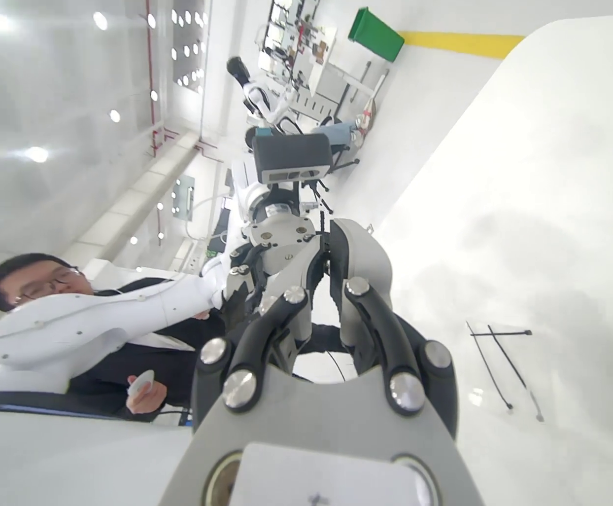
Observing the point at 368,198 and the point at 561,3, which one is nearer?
the point at 561,3

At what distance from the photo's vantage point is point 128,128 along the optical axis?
16.112 ft

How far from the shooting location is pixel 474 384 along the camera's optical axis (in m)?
0.280

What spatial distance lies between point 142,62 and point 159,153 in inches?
75.76

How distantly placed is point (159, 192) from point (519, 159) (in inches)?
256.17

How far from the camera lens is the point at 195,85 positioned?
223.44 inches

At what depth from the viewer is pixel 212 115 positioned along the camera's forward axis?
608.1cm

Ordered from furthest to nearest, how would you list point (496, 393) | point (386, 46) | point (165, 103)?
1. point (165, 103)
2. point (386, 46)
3. point (496, 393)

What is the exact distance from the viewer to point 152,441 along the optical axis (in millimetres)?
374

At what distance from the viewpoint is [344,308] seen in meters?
0.089

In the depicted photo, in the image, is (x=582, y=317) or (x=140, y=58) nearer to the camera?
(x=582, y=317)

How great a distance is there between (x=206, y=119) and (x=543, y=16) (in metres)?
7.163

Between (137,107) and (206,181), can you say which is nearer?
(137,107)

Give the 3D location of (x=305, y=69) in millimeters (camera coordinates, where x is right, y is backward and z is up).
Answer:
(-10, -2594, 2340)

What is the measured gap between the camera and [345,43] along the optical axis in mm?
3401

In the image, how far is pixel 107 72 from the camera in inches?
162.01

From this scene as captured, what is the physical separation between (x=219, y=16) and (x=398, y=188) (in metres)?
6.691

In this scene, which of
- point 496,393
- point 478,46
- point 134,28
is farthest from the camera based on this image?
point 134,28

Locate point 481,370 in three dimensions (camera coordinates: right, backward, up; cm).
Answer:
(22.4, -27.4, -14.8)

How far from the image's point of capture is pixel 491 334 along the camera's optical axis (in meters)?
0.268

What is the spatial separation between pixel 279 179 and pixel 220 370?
164 mm

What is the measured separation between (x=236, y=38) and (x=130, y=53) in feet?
7.616

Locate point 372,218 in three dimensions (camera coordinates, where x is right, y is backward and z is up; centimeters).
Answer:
(55.2, -174.8, 28.8)
